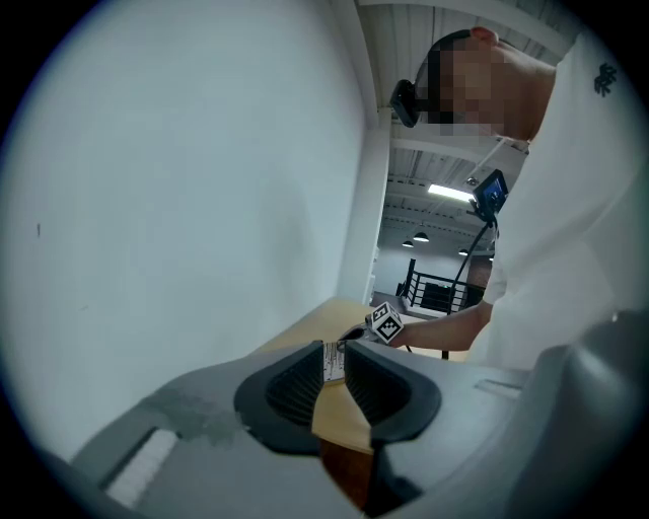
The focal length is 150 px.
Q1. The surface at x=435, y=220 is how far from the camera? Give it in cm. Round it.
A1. 315 cm

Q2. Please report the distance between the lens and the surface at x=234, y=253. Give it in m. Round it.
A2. 0.37 m

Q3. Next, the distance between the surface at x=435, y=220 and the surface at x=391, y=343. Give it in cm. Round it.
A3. 387 cm

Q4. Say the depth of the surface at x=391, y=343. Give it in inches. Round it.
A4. 16 in

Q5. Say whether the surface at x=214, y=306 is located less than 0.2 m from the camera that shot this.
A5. no

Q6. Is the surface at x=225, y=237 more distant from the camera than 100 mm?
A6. yes

